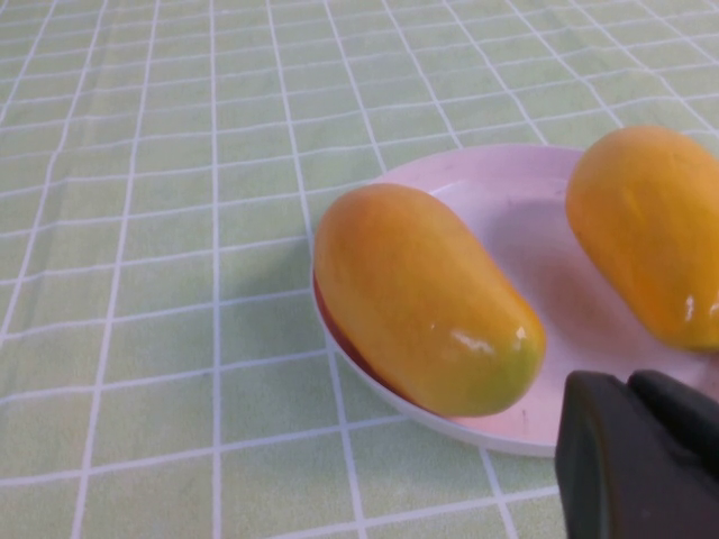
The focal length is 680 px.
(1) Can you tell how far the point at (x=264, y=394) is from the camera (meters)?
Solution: approx. 0.268 m
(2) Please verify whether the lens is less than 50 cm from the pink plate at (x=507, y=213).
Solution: yes
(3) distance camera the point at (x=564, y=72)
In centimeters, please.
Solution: approx. 44.5 cm
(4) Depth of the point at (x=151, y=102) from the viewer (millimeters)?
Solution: approx. 457 mm
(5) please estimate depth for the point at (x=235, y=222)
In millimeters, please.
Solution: approx. 353 mm
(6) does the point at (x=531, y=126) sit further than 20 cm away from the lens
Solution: yes
